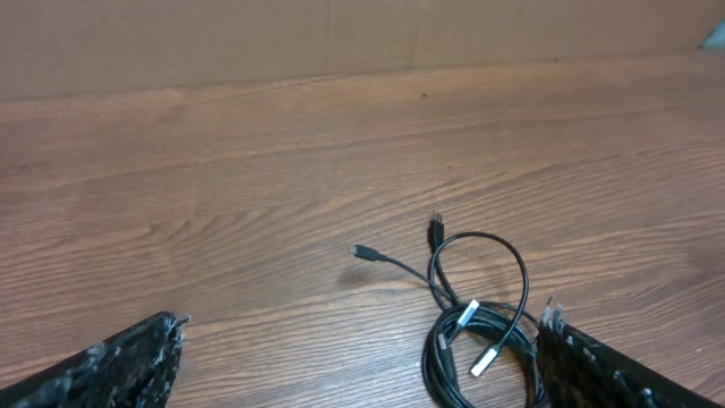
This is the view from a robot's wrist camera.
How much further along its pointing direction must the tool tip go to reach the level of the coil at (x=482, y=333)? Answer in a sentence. The coil at (x=482, y=333) lies ahead of the gripper tips, along the gripper axis, by 0.19 meters.
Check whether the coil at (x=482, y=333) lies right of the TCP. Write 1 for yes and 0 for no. 1
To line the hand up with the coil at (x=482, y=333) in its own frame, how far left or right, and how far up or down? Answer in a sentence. Aligning the claw with the coil at (x=482, y=333) in gripper coordinates takes 0.11 meters to the right and 0.19 meters down.
